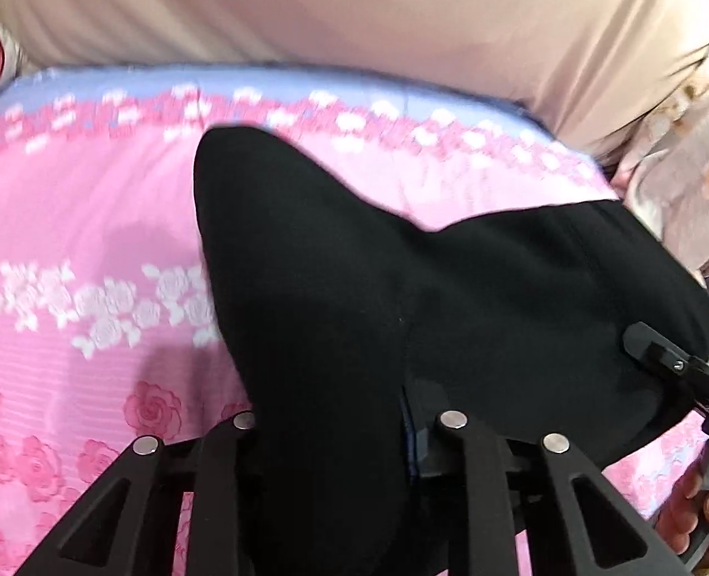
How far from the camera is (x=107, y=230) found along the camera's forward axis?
0.707 ft

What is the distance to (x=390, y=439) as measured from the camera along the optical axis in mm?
79

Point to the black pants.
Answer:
[352,266]

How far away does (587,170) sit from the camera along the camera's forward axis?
543 mm

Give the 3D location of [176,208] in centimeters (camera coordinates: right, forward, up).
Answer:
(-14.6, 24.7, 6.3)

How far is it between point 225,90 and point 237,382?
38.1 cm

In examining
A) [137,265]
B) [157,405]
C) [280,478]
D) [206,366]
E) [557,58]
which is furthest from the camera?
[557,58]

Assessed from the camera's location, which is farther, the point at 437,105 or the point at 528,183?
the point at 437,105

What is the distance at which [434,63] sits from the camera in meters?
0.421

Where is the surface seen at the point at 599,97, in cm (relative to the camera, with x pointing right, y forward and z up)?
(46.3, 44.0, 34.7)

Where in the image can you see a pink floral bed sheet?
[46,216]

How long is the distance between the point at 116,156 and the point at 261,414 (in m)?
0.324

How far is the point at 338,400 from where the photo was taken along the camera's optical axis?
0.269 ft

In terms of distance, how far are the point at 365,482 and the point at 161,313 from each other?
0.182 meters

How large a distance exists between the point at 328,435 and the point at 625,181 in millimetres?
762

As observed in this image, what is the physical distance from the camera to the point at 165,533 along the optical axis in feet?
0.170

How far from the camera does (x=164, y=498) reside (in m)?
0.058

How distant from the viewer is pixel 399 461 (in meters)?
0.075

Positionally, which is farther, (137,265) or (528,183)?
(528,183)
